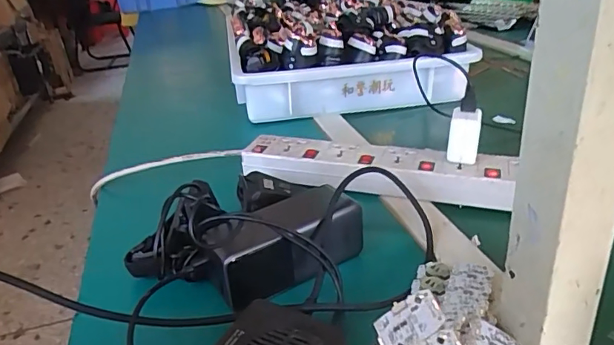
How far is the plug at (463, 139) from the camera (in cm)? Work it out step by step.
Edges: (467, 111), (460, 164)
Physical span ≈ 5.3 cm
Span in the image = √((467 − 460)² + (164 − 111)²) = 53 px
Focal length ≈ 490 px
Depth = focal length × physical span ÷ span in the image = 490 × 5.3 ÷ 53 = 49.0 cm
